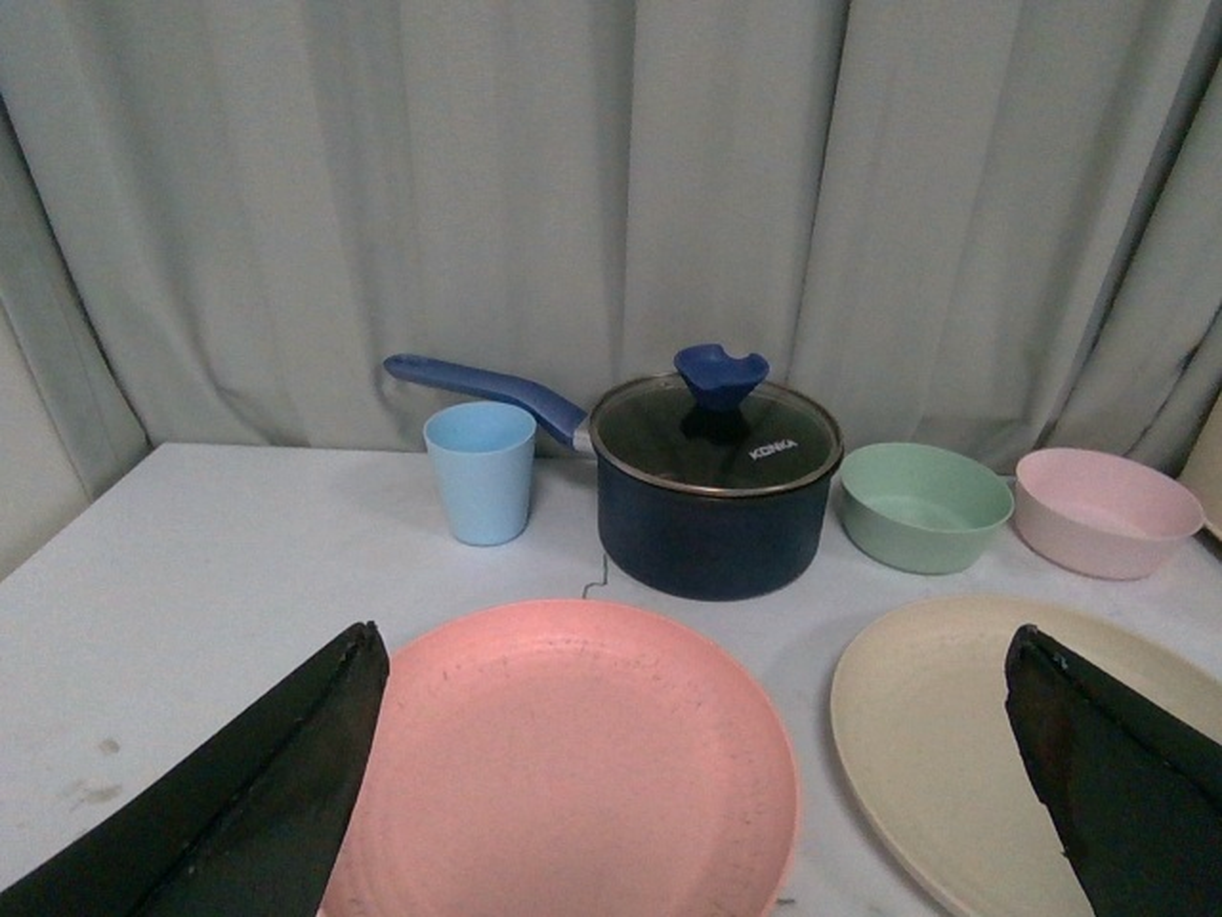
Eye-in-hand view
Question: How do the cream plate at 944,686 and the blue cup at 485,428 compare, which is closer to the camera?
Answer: the cream plate

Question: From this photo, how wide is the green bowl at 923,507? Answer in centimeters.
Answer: 11.8 centimeters

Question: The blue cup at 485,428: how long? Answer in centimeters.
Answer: 10.4 centimeters

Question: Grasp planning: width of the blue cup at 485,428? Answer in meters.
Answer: 0.065 meters

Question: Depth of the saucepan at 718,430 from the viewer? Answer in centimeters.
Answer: 50.8 centimeters

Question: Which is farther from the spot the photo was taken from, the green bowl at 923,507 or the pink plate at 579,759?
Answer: the green bowl

